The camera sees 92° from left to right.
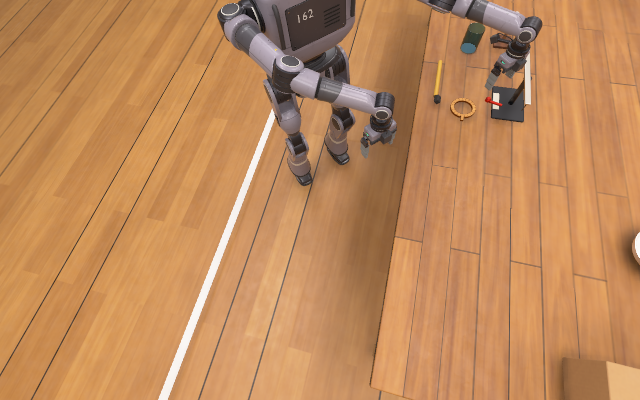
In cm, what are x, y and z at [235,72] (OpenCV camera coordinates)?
(-70.9, -107.0, 258.8)

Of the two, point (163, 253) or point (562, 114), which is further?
point (163, 253)

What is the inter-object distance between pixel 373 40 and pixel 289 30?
73.94 inches

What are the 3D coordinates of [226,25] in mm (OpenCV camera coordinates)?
(-287, -535, 945)

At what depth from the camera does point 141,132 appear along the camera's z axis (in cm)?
240.1

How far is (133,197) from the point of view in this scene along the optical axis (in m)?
2.164

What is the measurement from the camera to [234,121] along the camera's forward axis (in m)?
2.373

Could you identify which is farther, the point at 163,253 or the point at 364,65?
the point at 364,65

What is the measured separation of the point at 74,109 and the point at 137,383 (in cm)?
222.0

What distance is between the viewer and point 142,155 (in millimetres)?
2309

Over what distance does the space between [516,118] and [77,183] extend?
2.776 meters

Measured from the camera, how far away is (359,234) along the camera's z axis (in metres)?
1.924

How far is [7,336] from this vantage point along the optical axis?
1.837 meters

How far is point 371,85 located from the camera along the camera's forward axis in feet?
7.916

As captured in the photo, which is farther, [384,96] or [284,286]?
[284,286]

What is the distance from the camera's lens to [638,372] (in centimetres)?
76.7

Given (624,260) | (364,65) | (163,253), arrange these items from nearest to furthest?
(624,260)
(163,253)
(364,65)

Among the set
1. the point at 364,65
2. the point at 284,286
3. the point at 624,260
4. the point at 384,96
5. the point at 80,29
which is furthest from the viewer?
the point at 80,29

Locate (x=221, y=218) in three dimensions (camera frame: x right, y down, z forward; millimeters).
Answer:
(-653, 123, 2044)

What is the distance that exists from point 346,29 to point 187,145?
5.327 ft

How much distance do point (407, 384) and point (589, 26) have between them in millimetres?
1833

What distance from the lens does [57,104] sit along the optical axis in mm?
2599

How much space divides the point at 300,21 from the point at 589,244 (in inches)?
49.09
